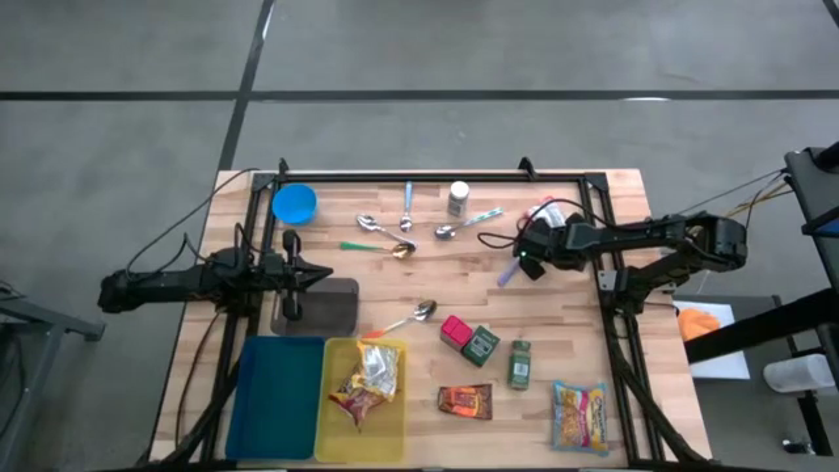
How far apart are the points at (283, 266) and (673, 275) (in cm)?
76.5
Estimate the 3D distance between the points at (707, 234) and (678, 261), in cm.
7.9
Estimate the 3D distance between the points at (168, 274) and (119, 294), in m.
0.110
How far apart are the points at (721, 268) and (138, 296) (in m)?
1.133
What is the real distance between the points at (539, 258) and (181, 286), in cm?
74.9
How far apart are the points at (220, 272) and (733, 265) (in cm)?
87.8
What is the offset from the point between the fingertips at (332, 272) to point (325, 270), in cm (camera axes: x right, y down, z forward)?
-1.3, -0.3, -0.7
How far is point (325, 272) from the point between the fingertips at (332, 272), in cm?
1.5
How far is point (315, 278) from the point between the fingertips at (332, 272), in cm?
3.8
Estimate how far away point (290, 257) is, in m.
0.882
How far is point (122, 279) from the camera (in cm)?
86.1
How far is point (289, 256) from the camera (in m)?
0.883
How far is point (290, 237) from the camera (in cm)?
88.4
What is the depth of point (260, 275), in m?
0.856
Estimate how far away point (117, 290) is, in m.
0.853
